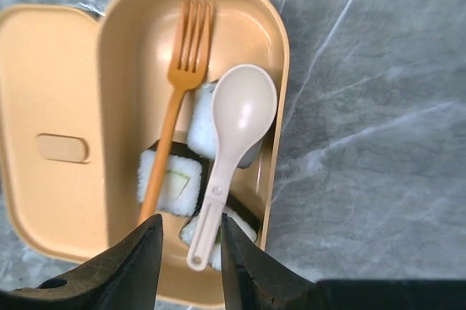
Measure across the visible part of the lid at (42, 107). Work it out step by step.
True size ≈ 18.8 cm
Opposite edges: (38, 5), (50, 255)
Size in pixels = √((50 - 38)² + (255 - 5)²) = 250 px
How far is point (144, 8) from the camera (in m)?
0.18
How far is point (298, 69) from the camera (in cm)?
19.6
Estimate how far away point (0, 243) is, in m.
0.30
